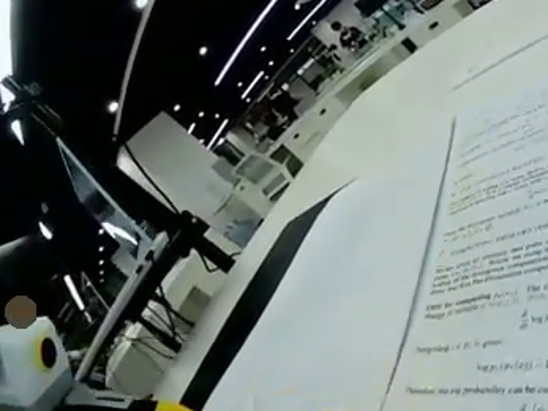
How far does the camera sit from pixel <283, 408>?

It's 149 mm away.

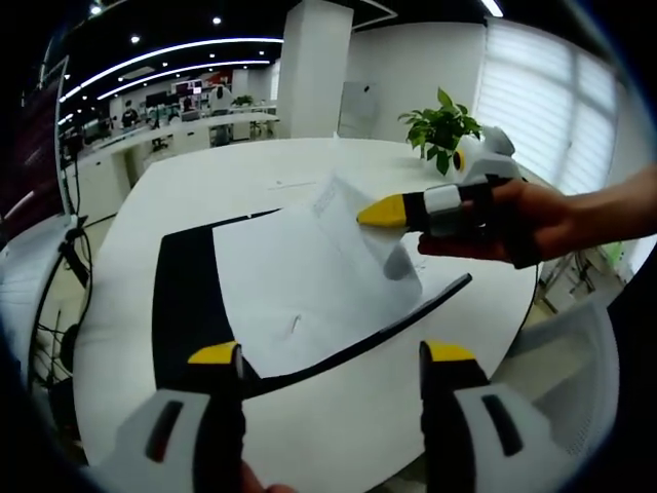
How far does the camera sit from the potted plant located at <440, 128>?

It's 712 mm away.

